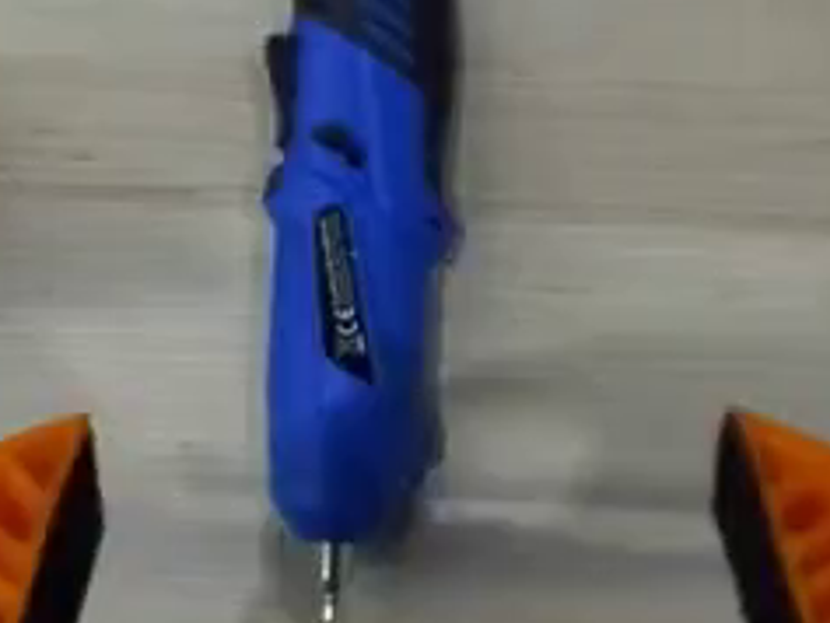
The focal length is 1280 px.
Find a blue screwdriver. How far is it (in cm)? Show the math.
Pixel: (362, 61)
Opposite edges: (274, 236), (453, 236)
Size in the image = 453 - 274 = 179 px
Real size ≈ 5.2 cm
Depth = focal length · real size / size in the image = 1280 · 5.2 / 179 = 37.2 cm
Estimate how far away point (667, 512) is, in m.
0.398
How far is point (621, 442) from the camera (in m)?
0.399
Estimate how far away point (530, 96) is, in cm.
40.3
